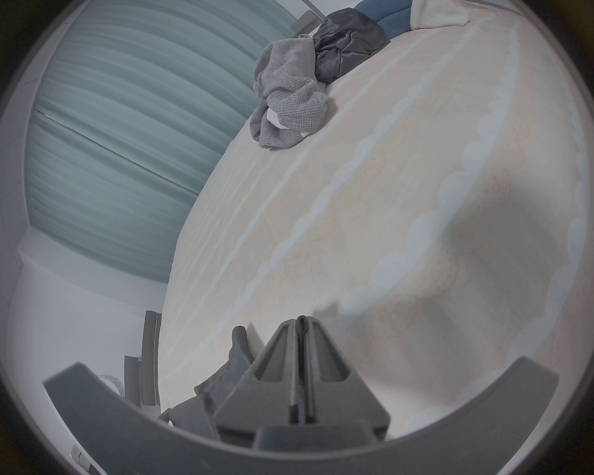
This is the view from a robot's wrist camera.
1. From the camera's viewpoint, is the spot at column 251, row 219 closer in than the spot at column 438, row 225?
No
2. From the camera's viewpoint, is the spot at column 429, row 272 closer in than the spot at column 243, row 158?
Yes
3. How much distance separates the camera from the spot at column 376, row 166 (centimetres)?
10.2 cm
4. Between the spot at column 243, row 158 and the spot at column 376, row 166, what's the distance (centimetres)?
39.2 cm
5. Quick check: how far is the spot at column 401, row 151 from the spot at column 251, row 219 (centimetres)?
18.2 cm
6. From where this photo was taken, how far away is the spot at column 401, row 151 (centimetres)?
9.1 cm
